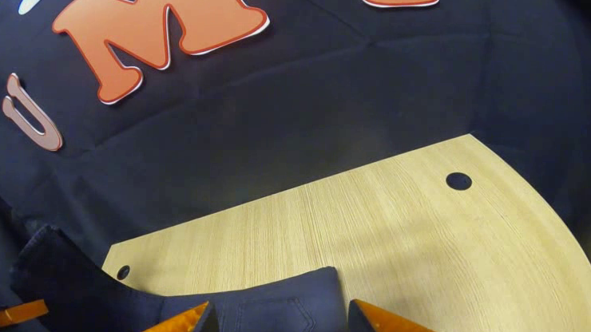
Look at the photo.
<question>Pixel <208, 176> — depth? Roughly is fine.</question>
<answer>Approximately 542 mm</answer>
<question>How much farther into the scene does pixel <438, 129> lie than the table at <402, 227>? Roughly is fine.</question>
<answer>Approximately 137 mm</answer>
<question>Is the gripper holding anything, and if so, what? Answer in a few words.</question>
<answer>Nothing visible between its fingers.</answer>
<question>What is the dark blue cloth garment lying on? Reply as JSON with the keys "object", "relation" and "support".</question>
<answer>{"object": "dark blue cloth garment", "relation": "on", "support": "wooden tabletop"}</answer>
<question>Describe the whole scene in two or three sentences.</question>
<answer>A light wood-grain tabletop with a round dark hole near each far corner stands in front of a dark cloth backdrop decorated with large cut-out letters, some of them orange. A dark blue piece of clothing lies along the near left part of the tabletop. The orange tips of the gripper show at the bottom edge.</answer>
